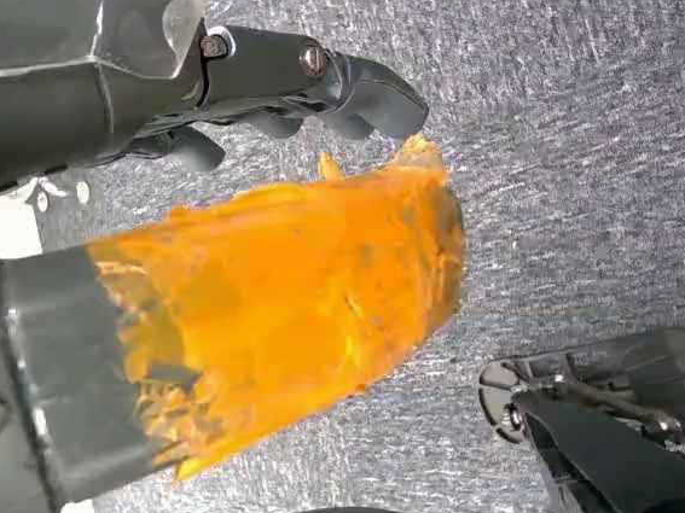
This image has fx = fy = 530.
camera distance: the surface at <347, 156> less than the surface at <643, 303>? Reply YES or NO. Answer: NO
Depth estimate for the surface at <541, 208>, please. Answer: approx. 50.3 centimetres
Which is farther away in this picture, the surface at <109, 199> or the surface at <476, 73>? Answer: the surface at <109, 199>
If you measured from the camera, would the surface at <196, 197> or the surface at <514, 30> be closer? Answer: the surface at <514, 30>
